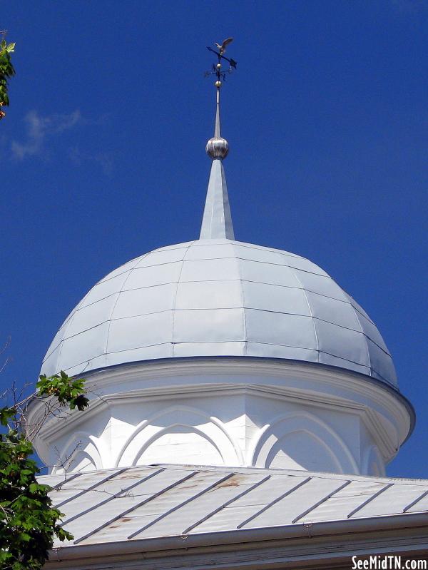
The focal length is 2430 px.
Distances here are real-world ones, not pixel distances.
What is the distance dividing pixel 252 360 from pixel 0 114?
45.4 feet

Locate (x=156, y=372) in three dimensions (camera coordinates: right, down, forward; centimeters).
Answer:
(-72, 110, 3064)

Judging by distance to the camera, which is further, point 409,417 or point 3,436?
point 409,417

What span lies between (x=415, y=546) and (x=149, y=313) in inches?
503

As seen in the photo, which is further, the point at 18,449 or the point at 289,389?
the point at 289,389

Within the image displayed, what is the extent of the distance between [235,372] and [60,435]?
3.40 metres

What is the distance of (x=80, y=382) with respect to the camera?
16.9m

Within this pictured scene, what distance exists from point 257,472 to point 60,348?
27.8 ft

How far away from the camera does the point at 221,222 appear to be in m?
36.2

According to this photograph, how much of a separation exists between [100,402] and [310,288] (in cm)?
348

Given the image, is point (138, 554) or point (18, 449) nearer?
point (18, 449)

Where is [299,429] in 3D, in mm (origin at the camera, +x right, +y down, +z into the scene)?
(1089, 1851, 31070)

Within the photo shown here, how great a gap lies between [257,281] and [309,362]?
185 centimetres

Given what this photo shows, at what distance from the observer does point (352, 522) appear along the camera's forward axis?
763 inches

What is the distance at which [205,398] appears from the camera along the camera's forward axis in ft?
100

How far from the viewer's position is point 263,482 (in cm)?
2402

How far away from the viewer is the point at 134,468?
26621mm

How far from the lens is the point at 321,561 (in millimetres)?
19469

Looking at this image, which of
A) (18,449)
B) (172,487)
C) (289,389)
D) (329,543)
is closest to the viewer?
(18,449)

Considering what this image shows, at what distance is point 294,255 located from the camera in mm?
34303

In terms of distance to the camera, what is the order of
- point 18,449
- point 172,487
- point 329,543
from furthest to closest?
point 172,487
point 329,543
point 18,449

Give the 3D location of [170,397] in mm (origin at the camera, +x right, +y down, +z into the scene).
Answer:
(-546, 1418, 30784)

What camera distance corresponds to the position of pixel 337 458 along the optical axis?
31.2 m
